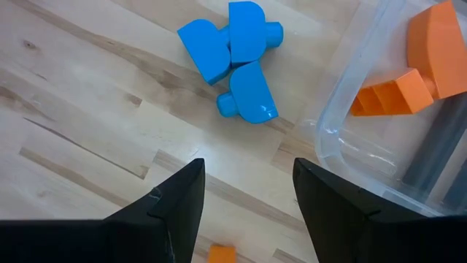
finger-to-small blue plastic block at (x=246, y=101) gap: 6.0 inches.
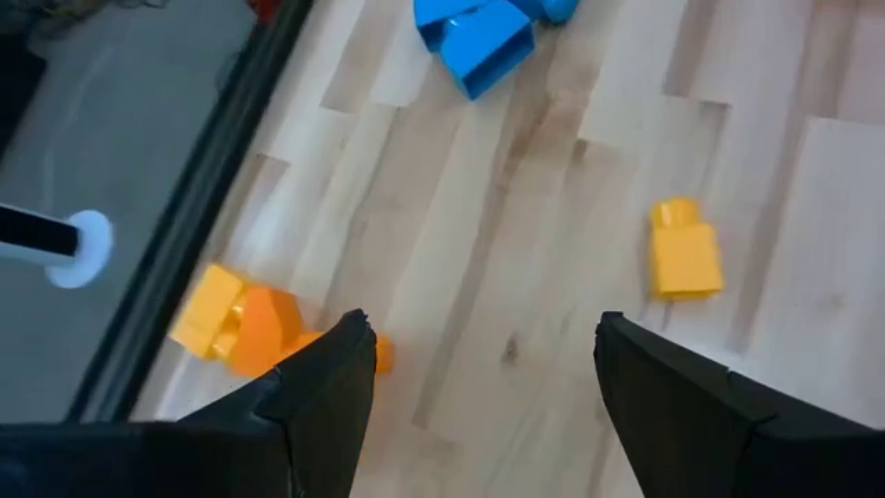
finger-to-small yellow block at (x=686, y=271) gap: 7.1 inches.
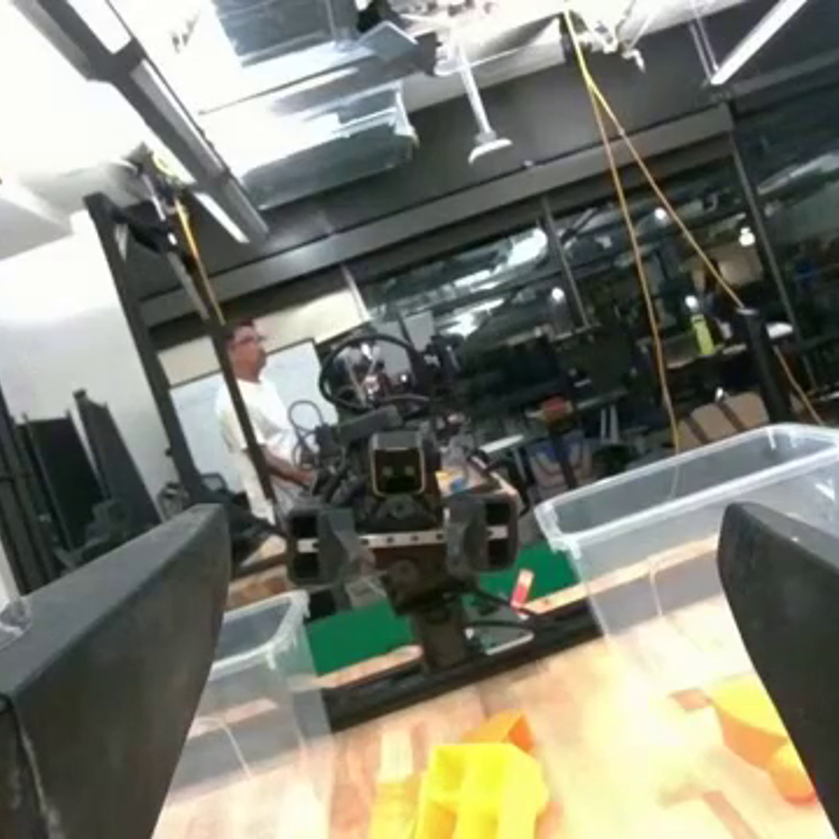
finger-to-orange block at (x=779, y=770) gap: 16.8 inches.
